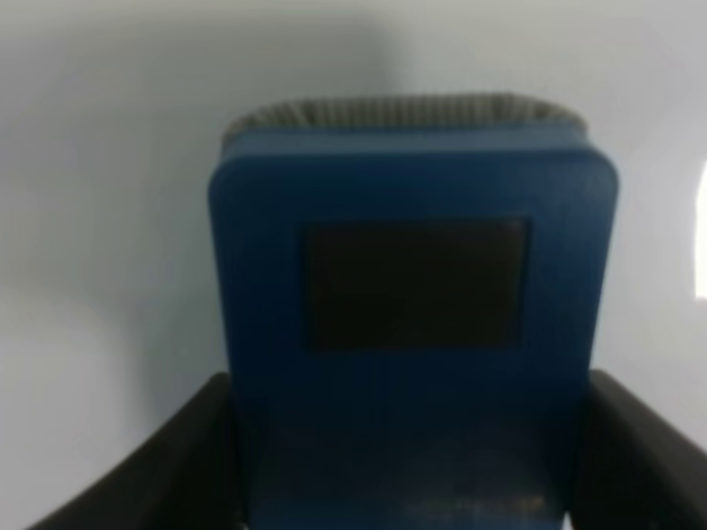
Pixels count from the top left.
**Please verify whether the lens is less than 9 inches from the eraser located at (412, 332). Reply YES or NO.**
YES.

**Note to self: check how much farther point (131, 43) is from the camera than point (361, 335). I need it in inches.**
1.1 inches.

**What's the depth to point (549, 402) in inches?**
4.0 inches.

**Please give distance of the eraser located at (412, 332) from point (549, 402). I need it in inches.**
0.9 inches.

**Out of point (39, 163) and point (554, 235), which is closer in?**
Point (554, 235).

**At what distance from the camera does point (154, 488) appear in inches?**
3.2 inches.

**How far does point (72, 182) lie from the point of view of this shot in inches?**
5.2 inches.

